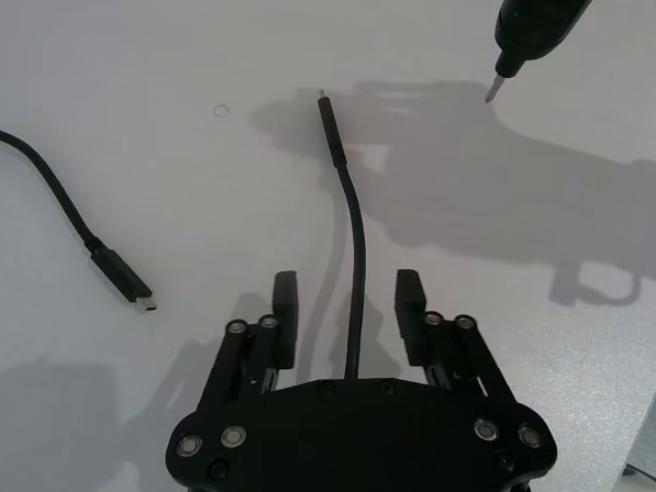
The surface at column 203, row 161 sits 21.5 centimetres from the camera.
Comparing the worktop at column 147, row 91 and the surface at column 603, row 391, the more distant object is the worktop at column 147, row 91.
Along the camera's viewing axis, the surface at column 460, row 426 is 10.0 centimetres out.
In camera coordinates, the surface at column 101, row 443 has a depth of 17.6 centimetres.
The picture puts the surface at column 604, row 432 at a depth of 17.8 centimetres.
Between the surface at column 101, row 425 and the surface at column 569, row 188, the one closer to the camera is the surface at column 101, row 425.
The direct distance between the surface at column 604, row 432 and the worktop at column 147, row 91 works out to 27.0 centimetres.
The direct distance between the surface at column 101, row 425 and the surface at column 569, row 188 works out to 24.6 centimetres.
